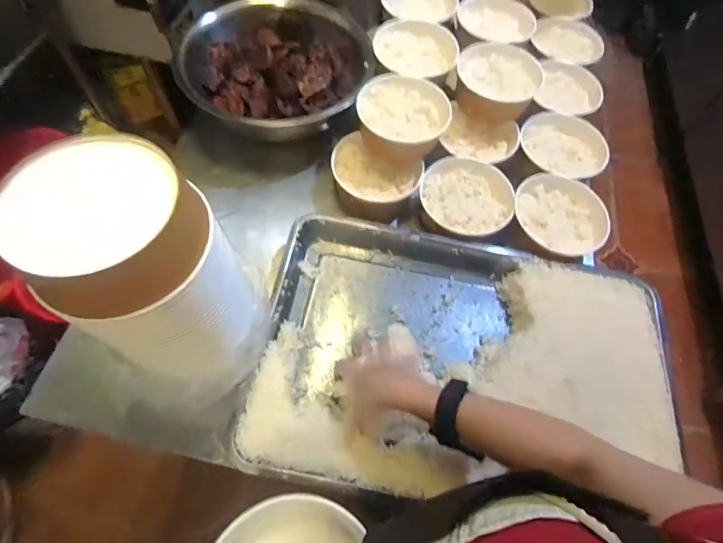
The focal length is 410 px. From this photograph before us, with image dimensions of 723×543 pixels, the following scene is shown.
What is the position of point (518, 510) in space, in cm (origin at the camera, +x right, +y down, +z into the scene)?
(10.6, 16.2, 28.1)

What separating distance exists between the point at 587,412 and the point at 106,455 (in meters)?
0.64

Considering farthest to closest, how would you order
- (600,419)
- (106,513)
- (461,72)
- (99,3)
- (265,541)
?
(99,3), (461,72), (600,419), (106,513), (265,541)

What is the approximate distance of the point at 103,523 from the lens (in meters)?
0.49

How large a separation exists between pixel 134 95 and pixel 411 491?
1.77m

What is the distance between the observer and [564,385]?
1.900ft

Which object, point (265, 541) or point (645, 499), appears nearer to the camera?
point (645, 499)

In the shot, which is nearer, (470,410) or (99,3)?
(470,410)

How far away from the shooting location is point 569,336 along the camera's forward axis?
620 millimetres

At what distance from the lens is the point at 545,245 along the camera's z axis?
69.3cm

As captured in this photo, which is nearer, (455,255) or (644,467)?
(644,467)

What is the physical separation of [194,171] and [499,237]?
0.57 m

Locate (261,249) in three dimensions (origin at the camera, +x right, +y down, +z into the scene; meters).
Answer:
(-0.203, -0.044, 0.845)

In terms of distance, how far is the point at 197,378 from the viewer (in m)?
0.50

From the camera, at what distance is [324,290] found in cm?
66.4

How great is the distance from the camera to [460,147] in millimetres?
778

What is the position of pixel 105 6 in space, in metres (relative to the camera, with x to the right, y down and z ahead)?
(-0.812, -0.840, 1.316)

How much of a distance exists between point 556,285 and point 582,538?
0.46 metres

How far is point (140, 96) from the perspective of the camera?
1.65 metres

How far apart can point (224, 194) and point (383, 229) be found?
1.123 feet

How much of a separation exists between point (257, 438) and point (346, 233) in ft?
1.10

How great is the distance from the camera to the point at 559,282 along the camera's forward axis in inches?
25.86

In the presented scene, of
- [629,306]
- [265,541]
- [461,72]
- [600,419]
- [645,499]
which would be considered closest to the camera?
[645,499]
